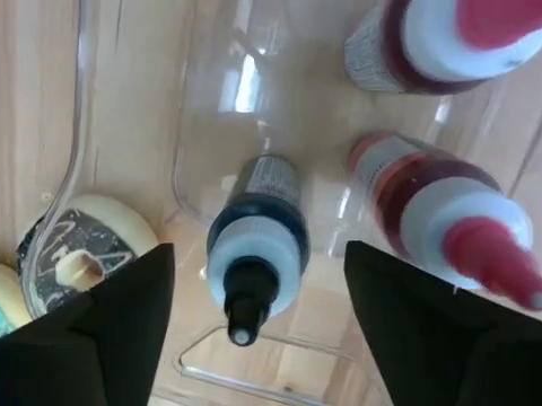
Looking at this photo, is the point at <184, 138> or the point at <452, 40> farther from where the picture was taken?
The point at <184, 138>
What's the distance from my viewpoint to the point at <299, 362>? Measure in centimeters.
Roughly 22.9 cm
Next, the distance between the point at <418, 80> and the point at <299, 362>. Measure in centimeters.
Roughly 18.4 cm
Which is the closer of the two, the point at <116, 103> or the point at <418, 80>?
The point at <418, 80>
